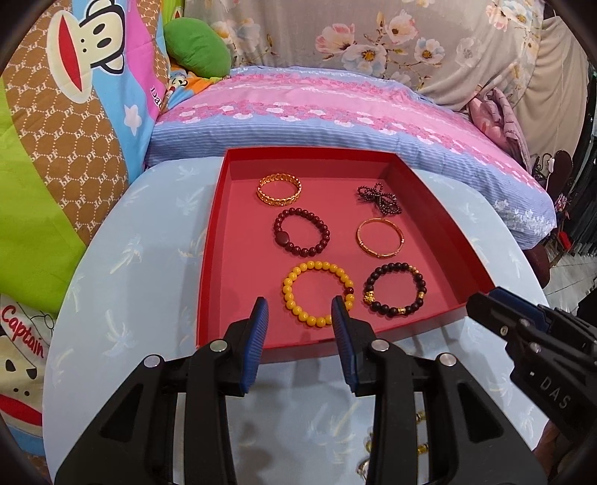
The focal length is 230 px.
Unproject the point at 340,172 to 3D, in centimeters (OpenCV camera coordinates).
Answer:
(6.0, -9.9, 31.3)

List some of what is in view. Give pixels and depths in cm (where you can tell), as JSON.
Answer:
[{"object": "black bead bracelet", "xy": [394, 289]}, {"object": "dark red bead bracelet", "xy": [301, 231]}, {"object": "gold openwork bangle", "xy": [279, 190]}, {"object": "yellow bead bracelet", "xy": [318, 293]}, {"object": "pink-and-blue bedding", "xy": [335, 108], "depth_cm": 47.6}, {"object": "thin gold bangle", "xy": [380, 238]}]

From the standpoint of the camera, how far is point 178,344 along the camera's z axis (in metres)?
0.15

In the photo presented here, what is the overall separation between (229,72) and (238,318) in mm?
946

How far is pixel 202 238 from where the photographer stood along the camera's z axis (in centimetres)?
22.7

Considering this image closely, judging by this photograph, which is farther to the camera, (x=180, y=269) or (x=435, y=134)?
(x=435, y=134)

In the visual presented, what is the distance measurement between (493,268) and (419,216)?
134 millimetres

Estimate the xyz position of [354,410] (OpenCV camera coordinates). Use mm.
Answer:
(41, 122, 131)

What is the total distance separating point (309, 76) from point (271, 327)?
0.94 meters

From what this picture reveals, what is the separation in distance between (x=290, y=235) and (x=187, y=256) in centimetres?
10.9

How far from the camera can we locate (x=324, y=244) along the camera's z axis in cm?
22.8

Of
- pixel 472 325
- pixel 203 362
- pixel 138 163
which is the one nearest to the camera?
pixel 203 362

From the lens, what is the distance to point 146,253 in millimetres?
206

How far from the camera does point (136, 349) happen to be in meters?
0.14

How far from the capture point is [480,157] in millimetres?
445

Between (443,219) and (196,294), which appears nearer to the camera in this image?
(196,294)

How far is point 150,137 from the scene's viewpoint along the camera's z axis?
1.140 ft

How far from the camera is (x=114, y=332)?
144 mm
